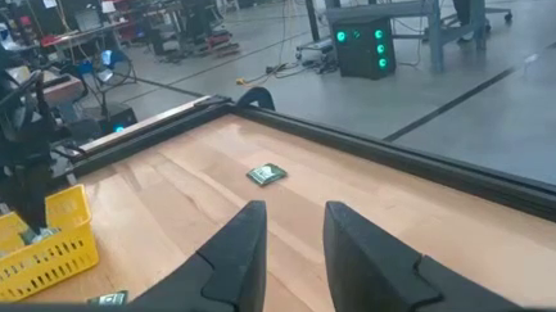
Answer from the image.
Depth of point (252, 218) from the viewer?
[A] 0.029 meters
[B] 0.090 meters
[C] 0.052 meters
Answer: B
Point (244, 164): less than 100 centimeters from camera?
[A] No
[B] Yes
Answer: B
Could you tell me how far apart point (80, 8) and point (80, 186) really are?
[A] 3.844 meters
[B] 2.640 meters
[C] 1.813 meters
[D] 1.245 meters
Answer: A
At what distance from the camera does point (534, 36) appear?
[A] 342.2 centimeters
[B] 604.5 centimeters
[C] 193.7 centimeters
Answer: A
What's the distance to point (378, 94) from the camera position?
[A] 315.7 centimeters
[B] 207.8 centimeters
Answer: A
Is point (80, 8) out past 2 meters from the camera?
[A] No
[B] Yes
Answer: B
